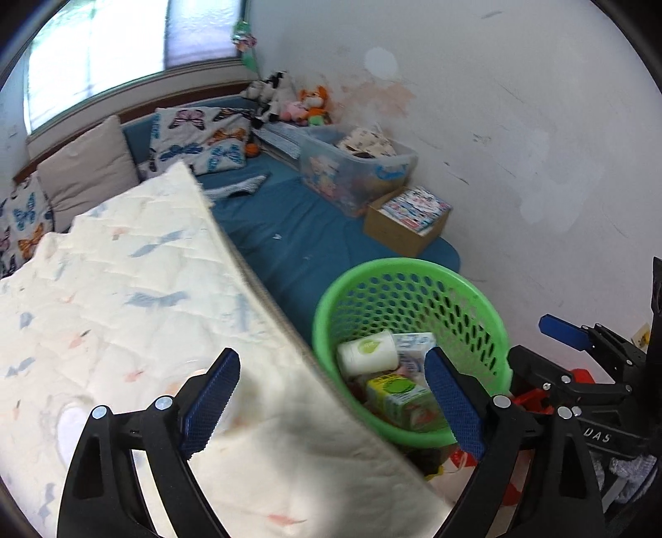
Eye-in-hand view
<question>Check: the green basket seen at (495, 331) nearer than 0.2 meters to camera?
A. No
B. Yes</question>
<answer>A. No</answer>
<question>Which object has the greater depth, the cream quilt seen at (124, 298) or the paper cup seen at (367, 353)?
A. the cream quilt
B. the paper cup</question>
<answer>B. the paper cup</answer>
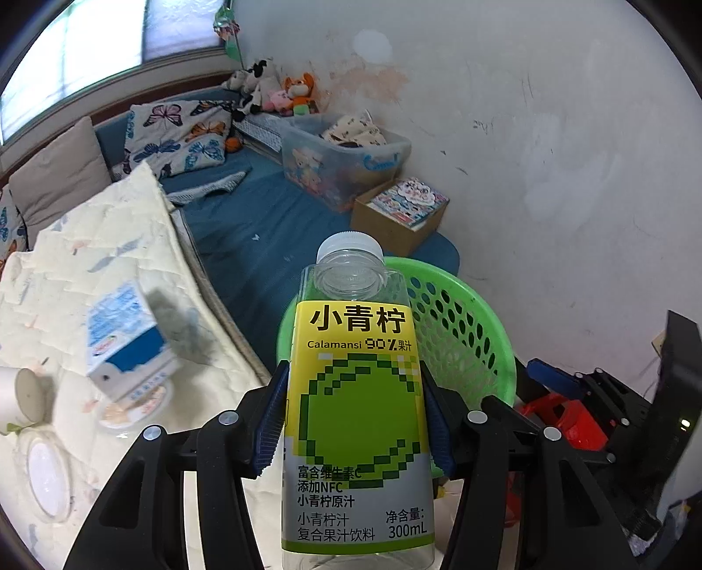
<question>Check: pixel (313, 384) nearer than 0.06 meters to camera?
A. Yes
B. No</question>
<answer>B. No</answer>
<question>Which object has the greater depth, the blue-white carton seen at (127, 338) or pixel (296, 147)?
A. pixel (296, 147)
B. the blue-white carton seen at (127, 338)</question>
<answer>A. pixel (296, 147)</answer>
